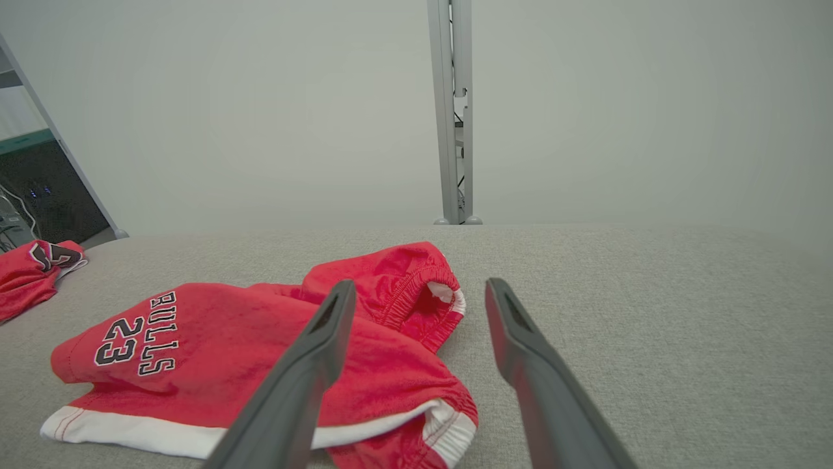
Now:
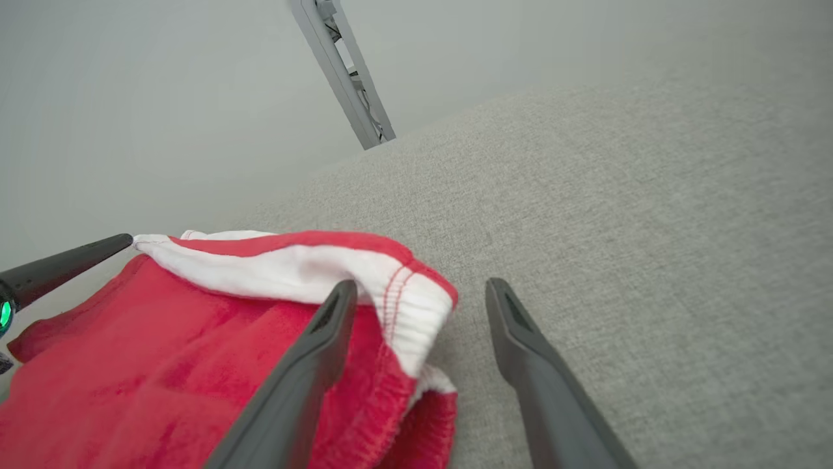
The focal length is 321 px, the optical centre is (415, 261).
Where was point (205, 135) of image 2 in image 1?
[325, 156]
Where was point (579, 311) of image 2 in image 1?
[613, 410]
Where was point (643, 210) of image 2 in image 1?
[665, 362]
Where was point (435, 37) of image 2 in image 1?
[533, 149]
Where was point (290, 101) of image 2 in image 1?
[402, 156]
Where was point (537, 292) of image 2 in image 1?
[590, 390]
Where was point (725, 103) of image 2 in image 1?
[738, 308]
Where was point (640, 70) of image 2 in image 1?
[689, 254]
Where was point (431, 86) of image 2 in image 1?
[516, 182]
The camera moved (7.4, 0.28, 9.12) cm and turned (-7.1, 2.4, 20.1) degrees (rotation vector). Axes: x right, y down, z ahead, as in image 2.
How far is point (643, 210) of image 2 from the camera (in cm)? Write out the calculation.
Same point in image 1: (665, 362)
Lens distortion: small
With the camera's turn undone = (665, 362) rotated by (7.1, -2.4, -20.1) degrees = (653, 234)
Disparity in y = 234 − 210 = 24 px
Pixels from centre = 234 − 261 = -27 px
Depth = (focal length × move down − pixels from centre × move ahead) / disparity = (321 × 0.28 − (-27) × 9.12) / 24 = (89.88 − (-246.24)) / 24 = 336.12 / 24 = 14.0 cm
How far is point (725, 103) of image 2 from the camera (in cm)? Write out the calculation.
Same point in image 1: (738, 308)
Lens distortion: too large to triangulate
Depth ≈ 16.8 cm
